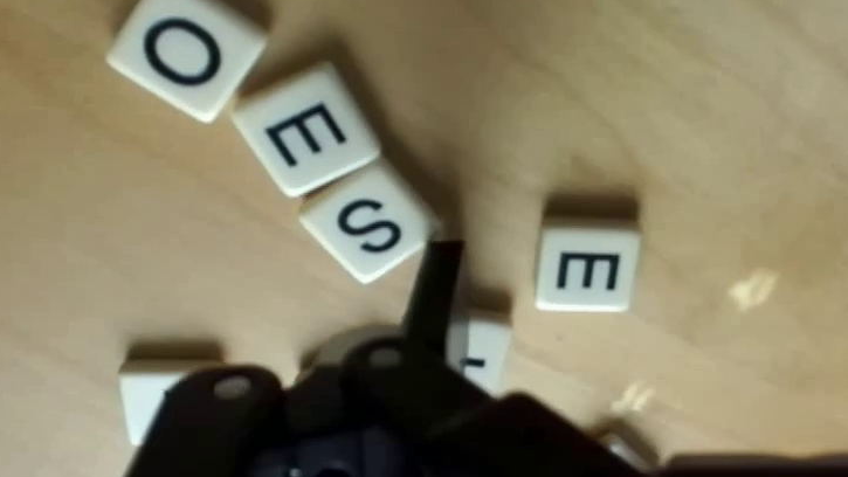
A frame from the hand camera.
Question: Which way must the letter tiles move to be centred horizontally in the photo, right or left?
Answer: left

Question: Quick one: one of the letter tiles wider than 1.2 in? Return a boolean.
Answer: false

